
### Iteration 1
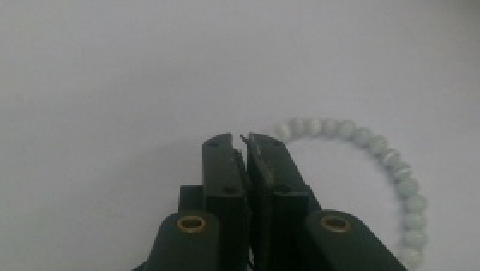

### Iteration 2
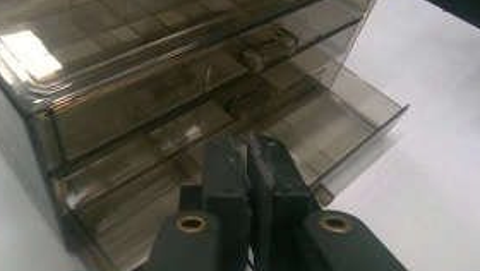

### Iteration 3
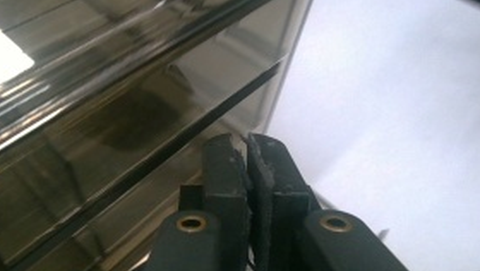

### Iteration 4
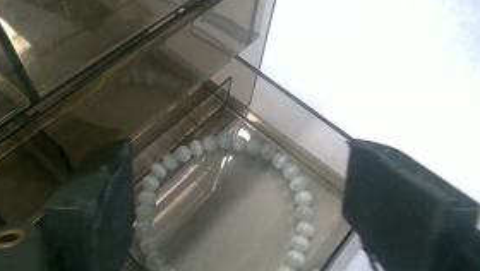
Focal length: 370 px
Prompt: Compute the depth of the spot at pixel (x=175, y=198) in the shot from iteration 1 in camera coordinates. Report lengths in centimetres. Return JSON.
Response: {"estimate_cm": 11.6}

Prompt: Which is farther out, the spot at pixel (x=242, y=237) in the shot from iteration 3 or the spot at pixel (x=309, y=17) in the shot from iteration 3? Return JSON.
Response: {"estimate": "spot at pixel (x=309, y=17) in the shot from iteration 3"}

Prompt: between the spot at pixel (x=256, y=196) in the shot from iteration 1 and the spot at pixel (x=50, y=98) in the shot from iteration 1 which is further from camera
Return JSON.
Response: {"estimate": "spot at pixel (x=50, y=98) in the shot from iteration 1"}

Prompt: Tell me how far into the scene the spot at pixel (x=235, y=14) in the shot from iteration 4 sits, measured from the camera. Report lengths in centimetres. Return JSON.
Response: {"estimate_cm": 10.7}

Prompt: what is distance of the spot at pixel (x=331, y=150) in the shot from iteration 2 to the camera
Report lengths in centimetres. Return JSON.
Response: {"estimate_cm": 27.2}

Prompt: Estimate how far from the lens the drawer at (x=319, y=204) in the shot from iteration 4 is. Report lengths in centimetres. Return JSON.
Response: {"estimate_cm": 13.9}

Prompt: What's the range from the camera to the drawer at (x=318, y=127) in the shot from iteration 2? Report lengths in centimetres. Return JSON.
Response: {"estimate_cm": 28.4}

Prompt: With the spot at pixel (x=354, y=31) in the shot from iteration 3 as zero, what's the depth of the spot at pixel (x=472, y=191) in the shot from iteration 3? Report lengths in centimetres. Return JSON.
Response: {"estimate_cm": -7.1}

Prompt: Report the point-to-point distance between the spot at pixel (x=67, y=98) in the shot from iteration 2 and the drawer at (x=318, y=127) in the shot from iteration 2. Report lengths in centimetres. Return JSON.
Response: {"estimate_cm": 20.0}

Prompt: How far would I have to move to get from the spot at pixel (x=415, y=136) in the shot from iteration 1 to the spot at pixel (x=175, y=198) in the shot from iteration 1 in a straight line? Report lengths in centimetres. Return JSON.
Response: {"estimate_cm": 8.8}

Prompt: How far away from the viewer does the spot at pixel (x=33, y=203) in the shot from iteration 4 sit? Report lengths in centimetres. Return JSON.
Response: {"estimate_cm": 7.2}

